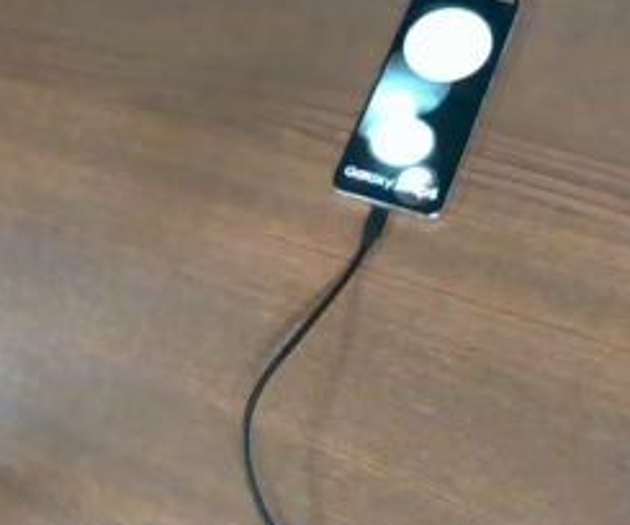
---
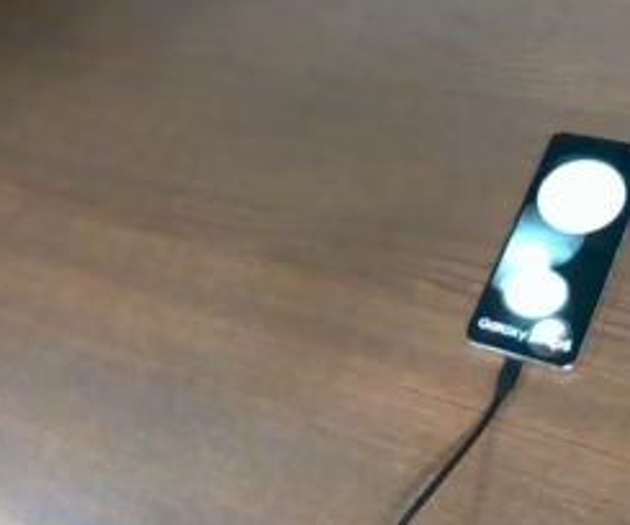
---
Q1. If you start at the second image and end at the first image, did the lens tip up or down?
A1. down

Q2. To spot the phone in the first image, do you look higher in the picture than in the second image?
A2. yes

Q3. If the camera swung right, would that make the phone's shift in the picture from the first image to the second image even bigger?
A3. no

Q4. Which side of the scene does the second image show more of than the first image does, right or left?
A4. left

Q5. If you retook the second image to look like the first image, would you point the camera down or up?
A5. down

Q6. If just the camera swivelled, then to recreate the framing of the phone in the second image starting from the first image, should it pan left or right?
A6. left

